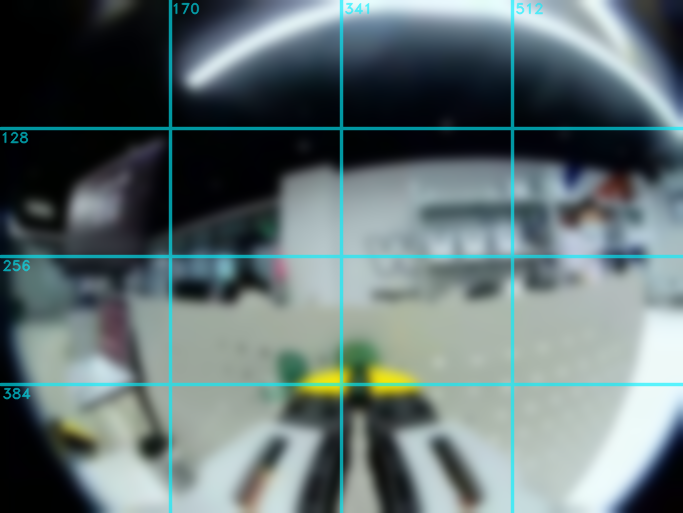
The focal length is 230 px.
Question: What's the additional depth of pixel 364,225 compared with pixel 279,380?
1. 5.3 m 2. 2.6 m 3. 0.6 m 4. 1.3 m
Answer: 2. 2.6 m

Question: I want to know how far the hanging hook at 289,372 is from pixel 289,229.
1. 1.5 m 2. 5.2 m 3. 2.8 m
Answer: 3. 2.8 m

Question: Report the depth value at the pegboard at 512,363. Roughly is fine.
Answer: 0.1 m.

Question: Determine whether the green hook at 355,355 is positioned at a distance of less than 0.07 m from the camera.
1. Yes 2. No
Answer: 2. No

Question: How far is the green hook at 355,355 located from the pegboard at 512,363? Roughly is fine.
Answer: 0.1 m.

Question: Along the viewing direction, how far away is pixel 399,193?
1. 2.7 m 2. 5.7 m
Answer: 1. 2.7 m

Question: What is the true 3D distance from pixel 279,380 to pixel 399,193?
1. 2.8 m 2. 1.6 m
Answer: 1. 2.8 m

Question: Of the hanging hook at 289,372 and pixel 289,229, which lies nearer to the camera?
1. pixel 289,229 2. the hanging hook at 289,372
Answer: 2. the hanging hook at 289,372

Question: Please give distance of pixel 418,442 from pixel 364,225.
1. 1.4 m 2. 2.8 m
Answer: 2. 2.8 m

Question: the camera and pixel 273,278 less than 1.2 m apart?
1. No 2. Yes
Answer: 1. No

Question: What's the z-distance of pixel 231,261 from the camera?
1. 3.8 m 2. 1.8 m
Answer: 1. 3.8 m

